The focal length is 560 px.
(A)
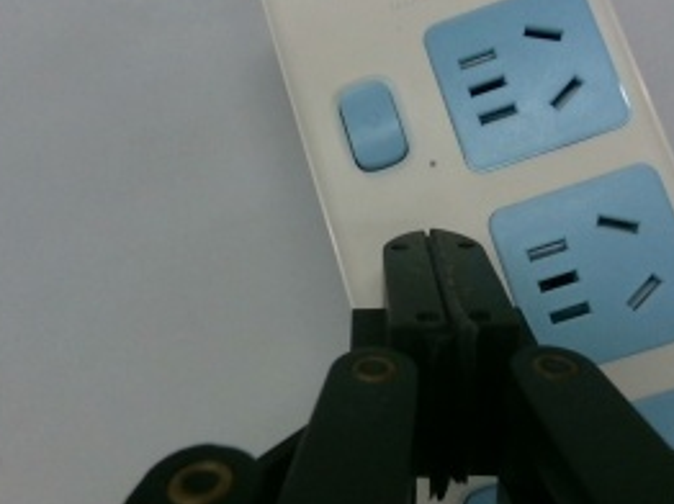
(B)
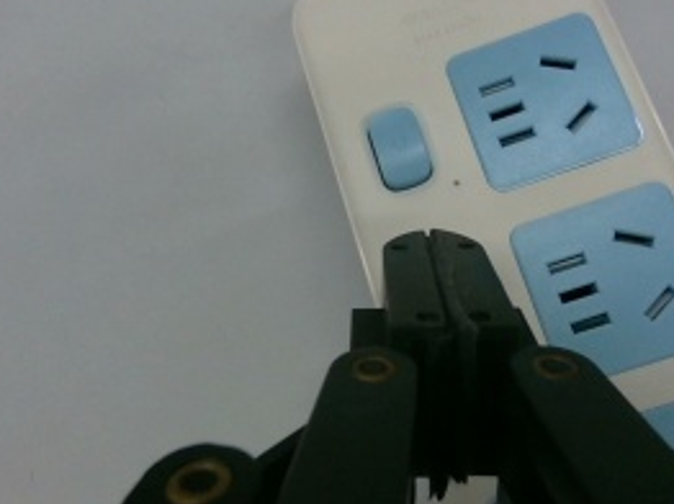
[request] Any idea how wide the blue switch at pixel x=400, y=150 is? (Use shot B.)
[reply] 11 mm
